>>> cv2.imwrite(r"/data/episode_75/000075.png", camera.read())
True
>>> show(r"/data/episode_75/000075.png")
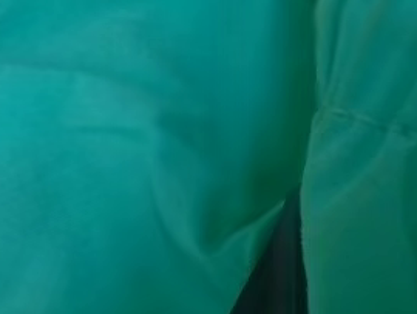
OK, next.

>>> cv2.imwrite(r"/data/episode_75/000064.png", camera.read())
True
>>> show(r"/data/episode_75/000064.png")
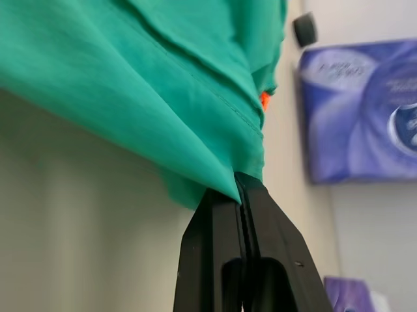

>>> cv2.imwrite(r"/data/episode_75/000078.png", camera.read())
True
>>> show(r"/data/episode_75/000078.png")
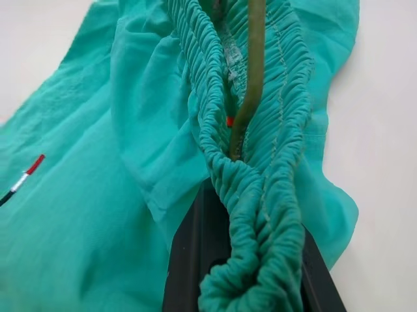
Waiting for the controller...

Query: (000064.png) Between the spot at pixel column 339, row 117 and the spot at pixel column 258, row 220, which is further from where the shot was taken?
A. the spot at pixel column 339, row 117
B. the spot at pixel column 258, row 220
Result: A
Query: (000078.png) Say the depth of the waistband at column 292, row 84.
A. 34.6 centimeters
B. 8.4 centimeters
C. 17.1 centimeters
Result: B
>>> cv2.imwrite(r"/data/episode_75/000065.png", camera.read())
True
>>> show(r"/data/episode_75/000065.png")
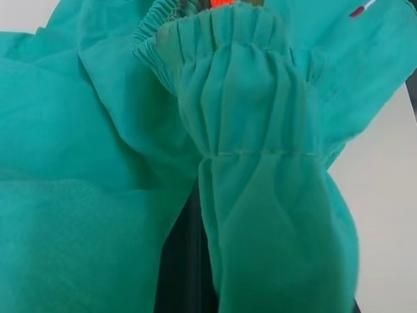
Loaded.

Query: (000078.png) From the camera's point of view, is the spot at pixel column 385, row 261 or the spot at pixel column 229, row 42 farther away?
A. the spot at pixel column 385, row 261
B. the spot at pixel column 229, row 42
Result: A
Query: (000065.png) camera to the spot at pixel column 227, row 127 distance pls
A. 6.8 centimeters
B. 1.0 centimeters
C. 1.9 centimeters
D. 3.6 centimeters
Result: A
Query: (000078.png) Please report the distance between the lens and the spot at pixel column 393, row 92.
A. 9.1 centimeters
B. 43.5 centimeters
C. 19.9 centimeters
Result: C
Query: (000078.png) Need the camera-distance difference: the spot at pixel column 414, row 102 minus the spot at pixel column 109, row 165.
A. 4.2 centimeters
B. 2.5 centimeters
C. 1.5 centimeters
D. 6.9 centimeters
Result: D
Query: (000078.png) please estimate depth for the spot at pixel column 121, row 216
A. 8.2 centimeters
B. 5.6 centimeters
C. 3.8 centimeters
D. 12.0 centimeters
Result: D
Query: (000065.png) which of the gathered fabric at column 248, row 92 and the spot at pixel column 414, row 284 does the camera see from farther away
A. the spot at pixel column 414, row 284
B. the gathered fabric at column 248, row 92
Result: A
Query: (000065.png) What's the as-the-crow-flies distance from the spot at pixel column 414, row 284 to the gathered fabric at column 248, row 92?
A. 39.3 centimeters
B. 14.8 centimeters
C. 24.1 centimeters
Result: B
